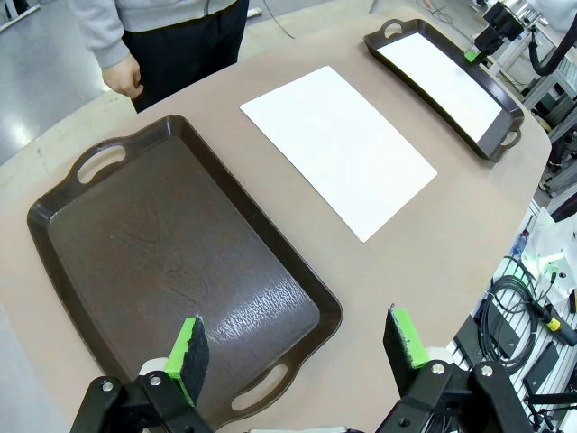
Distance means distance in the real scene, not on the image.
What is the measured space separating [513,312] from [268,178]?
656 mm

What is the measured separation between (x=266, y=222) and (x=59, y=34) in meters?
2.488

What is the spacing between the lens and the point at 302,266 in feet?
1.367

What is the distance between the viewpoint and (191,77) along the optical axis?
0.734m

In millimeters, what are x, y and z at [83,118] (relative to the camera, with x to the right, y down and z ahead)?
(-1108, -540, 1477)

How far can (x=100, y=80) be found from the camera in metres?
1.588

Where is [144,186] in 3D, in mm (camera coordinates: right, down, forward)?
(-203, -45, 435)

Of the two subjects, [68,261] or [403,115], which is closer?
[68,261]

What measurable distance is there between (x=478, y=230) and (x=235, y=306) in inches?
17.16

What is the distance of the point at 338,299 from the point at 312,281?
0.049 m

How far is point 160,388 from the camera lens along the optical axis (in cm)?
8.4

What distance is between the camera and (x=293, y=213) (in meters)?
0.465

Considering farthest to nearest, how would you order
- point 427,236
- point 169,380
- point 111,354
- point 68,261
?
point 427,236 > point 68,261 > point 111,354 > point 169,380

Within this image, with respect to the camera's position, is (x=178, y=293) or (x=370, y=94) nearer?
(x=178, y=293)

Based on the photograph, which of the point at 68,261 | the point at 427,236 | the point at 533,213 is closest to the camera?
the point at 68,261

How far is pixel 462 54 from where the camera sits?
0.686m

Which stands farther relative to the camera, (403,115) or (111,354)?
(403,115)

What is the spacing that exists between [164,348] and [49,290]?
0.189 meters

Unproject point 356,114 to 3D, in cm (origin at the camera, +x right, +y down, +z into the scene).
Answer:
(12.7, -18.7, 56.0)

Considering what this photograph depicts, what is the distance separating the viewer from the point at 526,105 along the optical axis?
5.433ft

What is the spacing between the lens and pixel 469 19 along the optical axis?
2.759 m

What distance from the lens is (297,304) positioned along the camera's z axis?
1.352 ft

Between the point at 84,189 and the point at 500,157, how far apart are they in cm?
76.1
